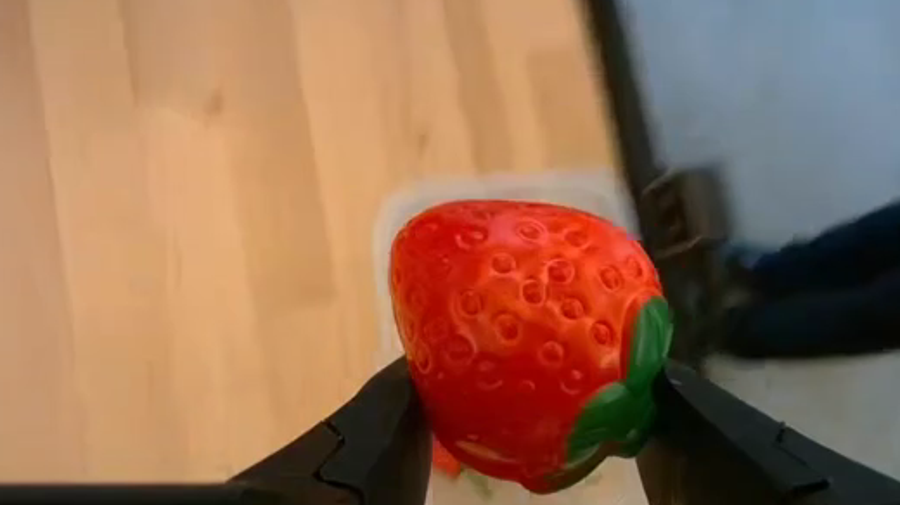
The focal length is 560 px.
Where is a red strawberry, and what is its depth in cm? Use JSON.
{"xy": [514, 326], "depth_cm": 7.8}
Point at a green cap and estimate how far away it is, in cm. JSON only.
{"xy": [630, 395], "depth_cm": 8.1}
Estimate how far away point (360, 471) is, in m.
0.06
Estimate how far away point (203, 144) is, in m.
0.33
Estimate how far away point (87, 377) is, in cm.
29.9
